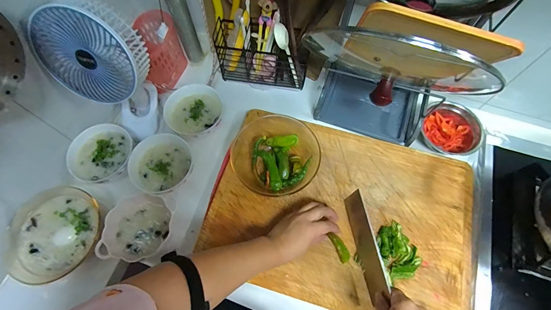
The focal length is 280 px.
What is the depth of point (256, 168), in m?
0.533
